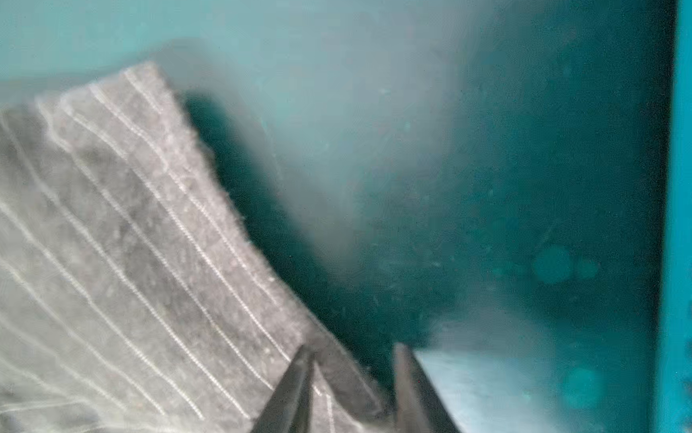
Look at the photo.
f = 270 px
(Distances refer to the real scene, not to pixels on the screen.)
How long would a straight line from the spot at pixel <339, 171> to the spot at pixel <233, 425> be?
10.1 centimeters.
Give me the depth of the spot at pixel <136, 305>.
10.0 centimeters.
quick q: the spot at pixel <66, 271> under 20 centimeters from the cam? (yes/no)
Yes.
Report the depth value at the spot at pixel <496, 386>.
9.8 centimeters.
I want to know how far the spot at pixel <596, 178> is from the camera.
8.9 centimeters.
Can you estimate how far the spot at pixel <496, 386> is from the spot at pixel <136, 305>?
13.4 centimeters.
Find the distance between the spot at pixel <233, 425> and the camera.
10.6 centimeters.
